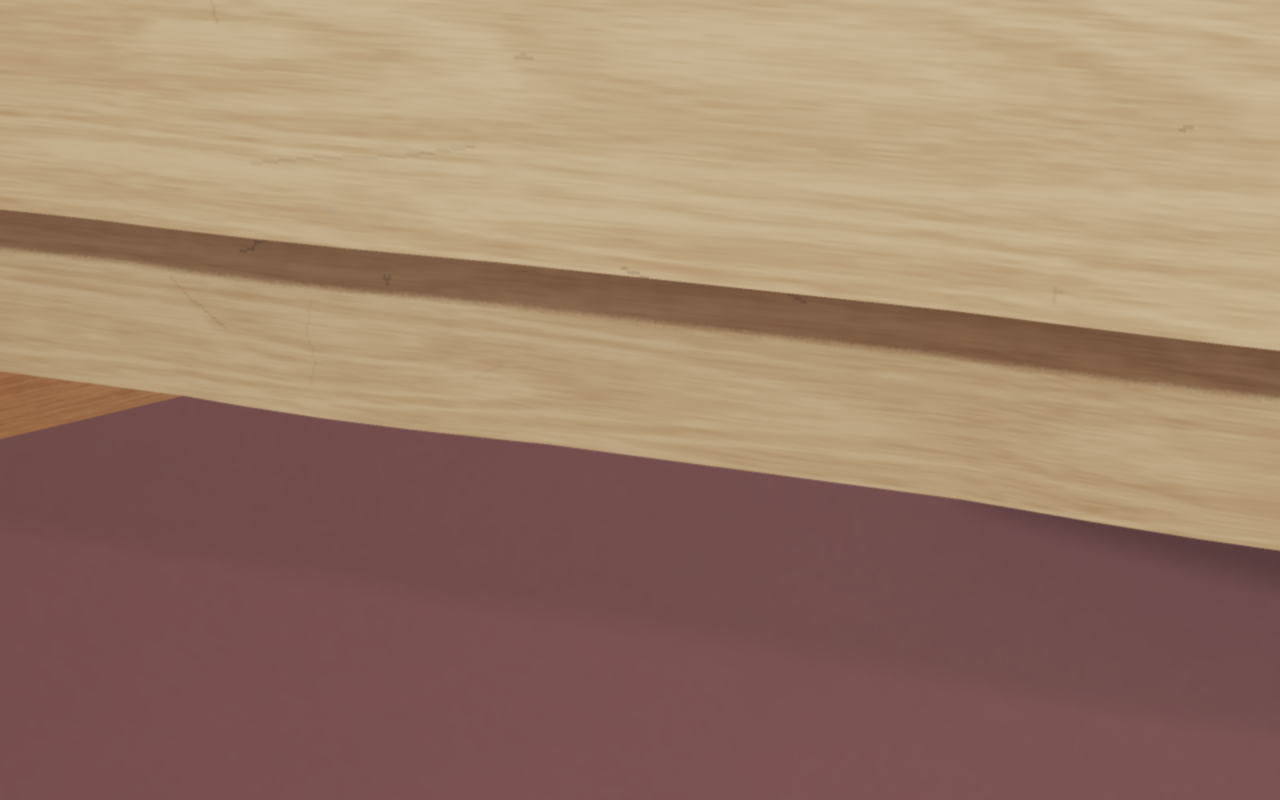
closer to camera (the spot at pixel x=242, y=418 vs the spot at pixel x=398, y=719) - The spot at pixel x=398, y=719
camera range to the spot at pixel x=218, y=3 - 26.6 centimeters
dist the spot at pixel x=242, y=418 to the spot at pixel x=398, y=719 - 22.4 centimeters
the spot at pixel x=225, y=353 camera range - 30.4 centimeters
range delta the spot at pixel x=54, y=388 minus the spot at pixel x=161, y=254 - 291.0 centimeters
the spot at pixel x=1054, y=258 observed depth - 23.9 centimeters
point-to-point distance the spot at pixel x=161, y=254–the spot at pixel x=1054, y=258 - 14.1 centimeters
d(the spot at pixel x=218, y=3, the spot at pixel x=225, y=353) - 6.1 centimeters
